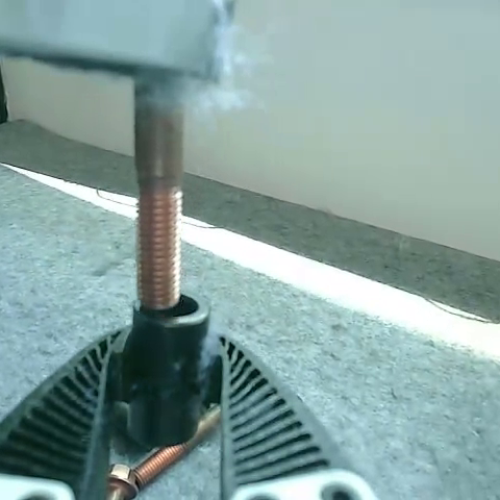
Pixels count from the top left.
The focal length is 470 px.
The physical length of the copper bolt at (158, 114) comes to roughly two inches.
